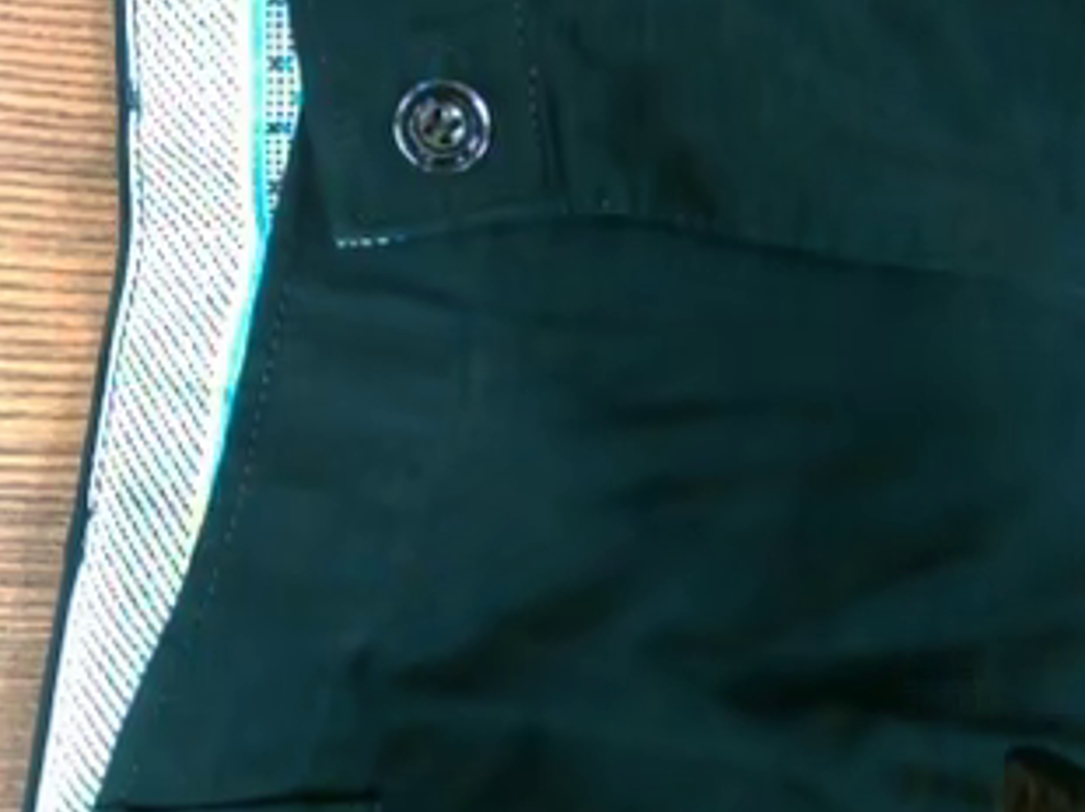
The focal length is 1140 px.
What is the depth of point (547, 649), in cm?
21.7
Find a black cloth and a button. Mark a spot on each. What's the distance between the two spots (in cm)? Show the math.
Black cloth: pixel (929, 404), depth ~ 23.0 cm
Button: pixel (439, 106), depth ~ 19.1 cm
Gap across the image ~ 11.1 cm
Depth gap = 23.0 - 19.1 = 3.9 cm
Total distance = sqrt(gap across the image**2 + depth gap**2) = sqrt(11.1**2 + 3.9**2) = 11.8 cm
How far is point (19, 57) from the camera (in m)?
0.175
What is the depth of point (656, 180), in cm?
20.6
